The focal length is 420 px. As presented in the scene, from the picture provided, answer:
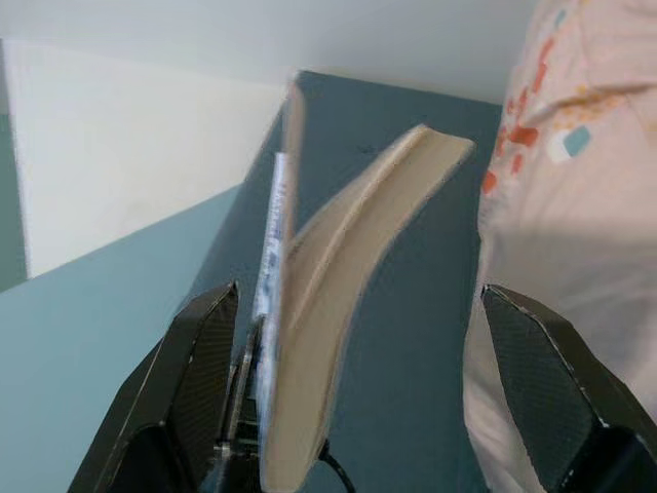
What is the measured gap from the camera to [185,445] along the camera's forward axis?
7.2 centimetres

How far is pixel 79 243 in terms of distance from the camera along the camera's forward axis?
901 millimetres

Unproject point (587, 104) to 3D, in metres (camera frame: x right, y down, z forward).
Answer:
(0.204, -0.109, 0.333)

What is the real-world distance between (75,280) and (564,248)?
35.02 inches

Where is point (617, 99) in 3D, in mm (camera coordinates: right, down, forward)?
(213, -106, 312)

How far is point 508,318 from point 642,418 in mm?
34

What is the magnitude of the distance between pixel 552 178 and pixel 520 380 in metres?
0.275

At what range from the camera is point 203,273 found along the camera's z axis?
0.728 m

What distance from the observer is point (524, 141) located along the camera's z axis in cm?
40.0

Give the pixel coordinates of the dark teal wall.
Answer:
(411, 309)

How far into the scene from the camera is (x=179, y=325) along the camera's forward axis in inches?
3.31

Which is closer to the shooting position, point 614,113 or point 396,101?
point 614,113

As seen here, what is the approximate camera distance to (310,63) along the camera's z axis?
94.2cm

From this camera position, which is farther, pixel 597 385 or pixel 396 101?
pixel 396 101

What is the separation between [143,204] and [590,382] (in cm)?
98.1

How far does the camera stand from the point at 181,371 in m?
0.074

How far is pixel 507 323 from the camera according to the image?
101 millimetres
